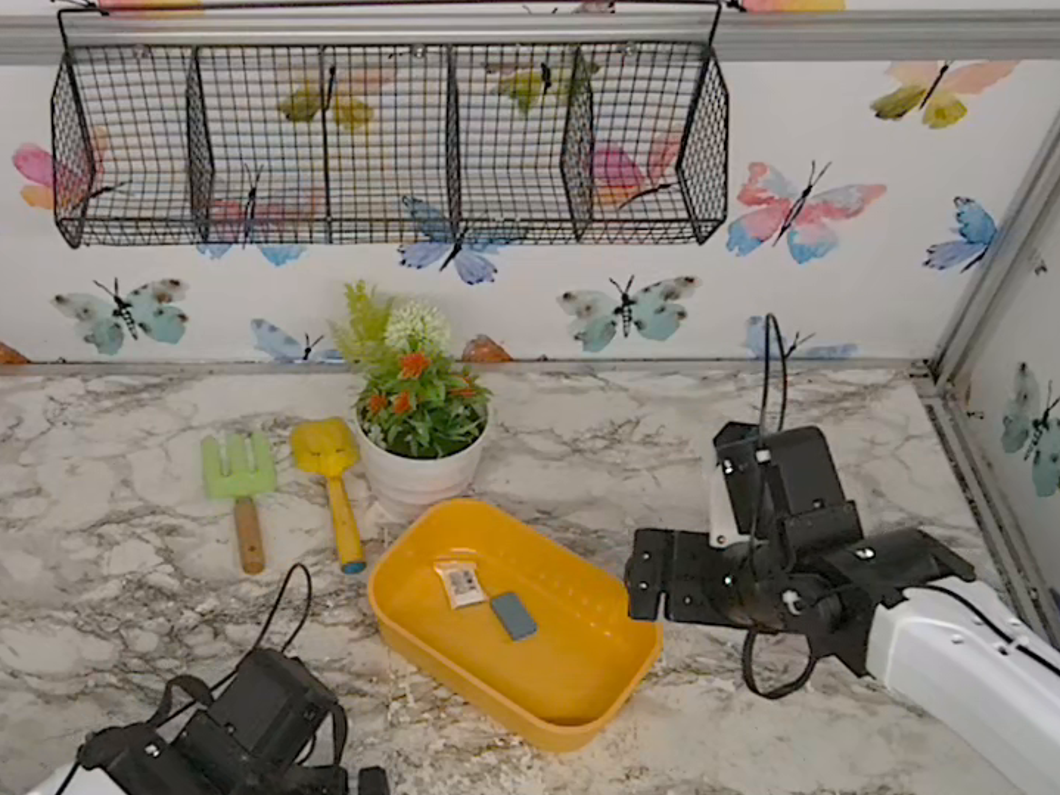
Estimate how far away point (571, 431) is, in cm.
118.5
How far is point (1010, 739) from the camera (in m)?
0.53
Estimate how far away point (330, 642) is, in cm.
102.8
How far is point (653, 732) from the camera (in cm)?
96.6
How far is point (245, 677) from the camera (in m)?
0.67
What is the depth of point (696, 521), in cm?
110.6
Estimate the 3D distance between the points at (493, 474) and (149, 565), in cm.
36.0
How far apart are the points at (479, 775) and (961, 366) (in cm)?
74.7
